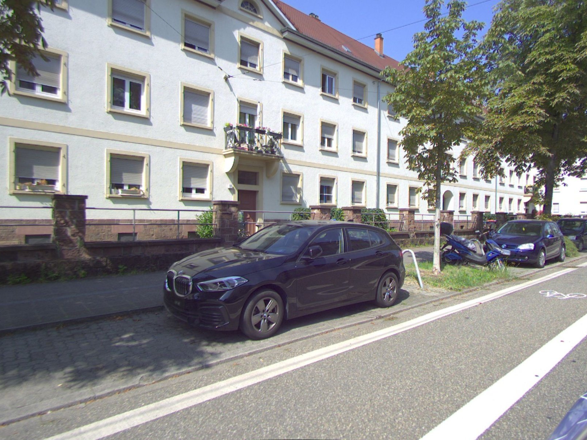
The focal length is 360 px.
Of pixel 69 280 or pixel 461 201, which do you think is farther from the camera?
pixel 461 201

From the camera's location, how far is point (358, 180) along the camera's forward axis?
22549mm

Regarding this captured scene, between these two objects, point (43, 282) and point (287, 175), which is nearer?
point (43, 282)

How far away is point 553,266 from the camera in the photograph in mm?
11733

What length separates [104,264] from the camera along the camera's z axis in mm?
7725

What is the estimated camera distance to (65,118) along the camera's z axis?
12425 millimetres

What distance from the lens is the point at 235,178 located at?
19332 mm

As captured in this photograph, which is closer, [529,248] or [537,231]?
[529,248]

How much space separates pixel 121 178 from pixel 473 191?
98.0ft

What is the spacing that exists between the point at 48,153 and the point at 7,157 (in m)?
1.12

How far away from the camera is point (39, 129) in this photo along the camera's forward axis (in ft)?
39.3

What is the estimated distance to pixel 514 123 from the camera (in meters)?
13.6

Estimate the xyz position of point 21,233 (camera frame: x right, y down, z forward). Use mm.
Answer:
(-8630, 401, 11715)

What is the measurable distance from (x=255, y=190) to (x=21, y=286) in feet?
39.0

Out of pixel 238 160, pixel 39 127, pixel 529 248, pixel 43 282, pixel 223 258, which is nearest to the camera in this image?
pixel 223 258

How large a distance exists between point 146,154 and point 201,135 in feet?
8.26

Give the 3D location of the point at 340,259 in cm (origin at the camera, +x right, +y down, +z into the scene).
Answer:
(70, 57, 546)

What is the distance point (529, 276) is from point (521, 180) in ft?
125

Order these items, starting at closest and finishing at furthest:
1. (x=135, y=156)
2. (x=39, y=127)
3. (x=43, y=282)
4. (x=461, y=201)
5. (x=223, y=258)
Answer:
(x=223, y=258)
(x=43, y=282)
(x=39, y=127)
(x=135, y=156)
(x=461, y=201)

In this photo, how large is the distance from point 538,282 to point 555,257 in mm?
7109

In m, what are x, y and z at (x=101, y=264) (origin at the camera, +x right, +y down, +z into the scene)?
(-4.01, 0.89, 7.71)

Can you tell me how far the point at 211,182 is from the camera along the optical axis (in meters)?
16.0

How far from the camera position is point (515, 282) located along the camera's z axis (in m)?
8.74
